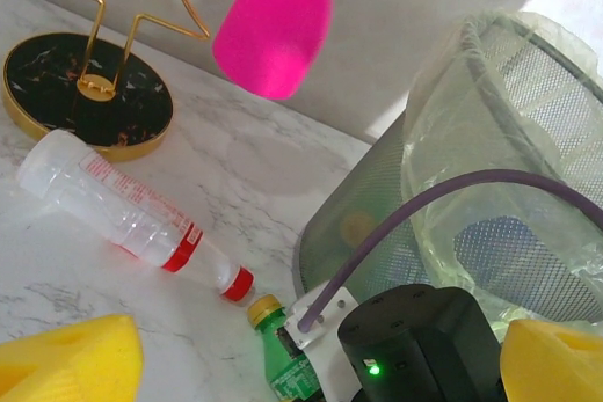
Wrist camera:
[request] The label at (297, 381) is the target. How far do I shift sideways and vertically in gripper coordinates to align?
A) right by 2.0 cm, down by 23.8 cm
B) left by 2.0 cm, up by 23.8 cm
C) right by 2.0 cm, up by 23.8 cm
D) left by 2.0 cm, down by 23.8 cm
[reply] D
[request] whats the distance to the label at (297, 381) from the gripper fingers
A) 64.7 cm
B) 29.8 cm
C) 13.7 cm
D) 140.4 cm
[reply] B
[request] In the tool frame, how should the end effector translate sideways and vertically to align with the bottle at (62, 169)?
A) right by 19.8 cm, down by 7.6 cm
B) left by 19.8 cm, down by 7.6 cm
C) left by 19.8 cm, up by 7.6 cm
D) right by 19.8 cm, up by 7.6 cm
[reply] B
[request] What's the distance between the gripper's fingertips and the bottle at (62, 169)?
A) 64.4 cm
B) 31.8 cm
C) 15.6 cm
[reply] B
